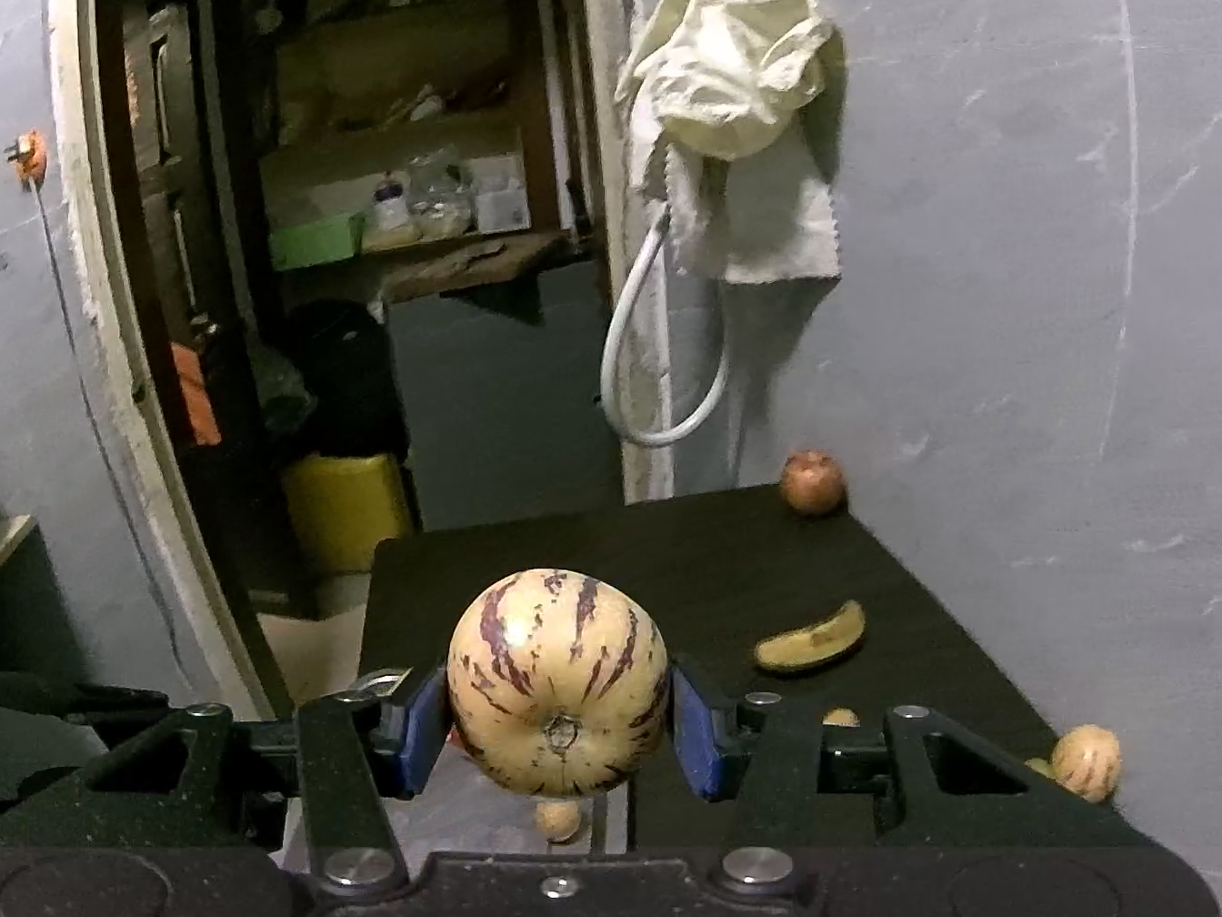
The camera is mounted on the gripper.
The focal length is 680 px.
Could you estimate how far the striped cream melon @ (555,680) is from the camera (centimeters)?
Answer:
12.3 centimeters
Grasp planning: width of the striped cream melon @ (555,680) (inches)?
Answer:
1.8 inches
